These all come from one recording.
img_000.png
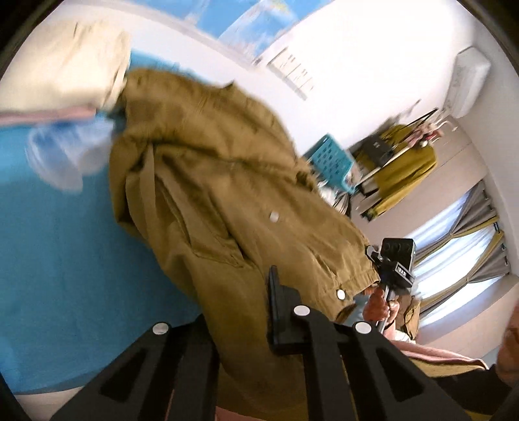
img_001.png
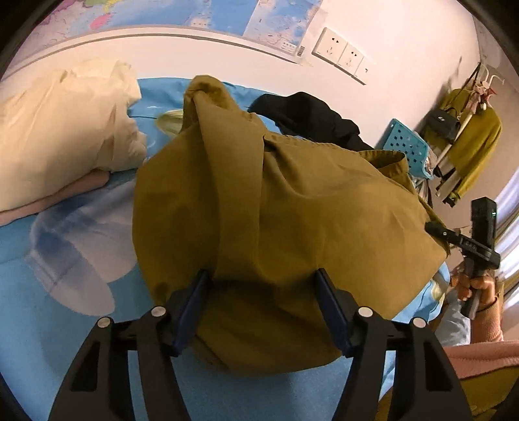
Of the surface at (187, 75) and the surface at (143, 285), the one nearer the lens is the surface at (143, 285).
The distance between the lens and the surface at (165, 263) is 96mm.
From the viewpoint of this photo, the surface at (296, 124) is 322mm away.
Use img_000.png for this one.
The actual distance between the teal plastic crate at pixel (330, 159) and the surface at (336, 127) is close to 145mm.
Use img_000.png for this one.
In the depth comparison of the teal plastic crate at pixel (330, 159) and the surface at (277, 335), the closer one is the surface at (277, 335).
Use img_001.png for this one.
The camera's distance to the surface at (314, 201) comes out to 110mm.
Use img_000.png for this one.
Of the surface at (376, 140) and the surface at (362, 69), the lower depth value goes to the surface at (362, 69).
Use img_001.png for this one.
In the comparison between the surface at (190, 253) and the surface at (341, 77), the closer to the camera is the surface at (190, 253).
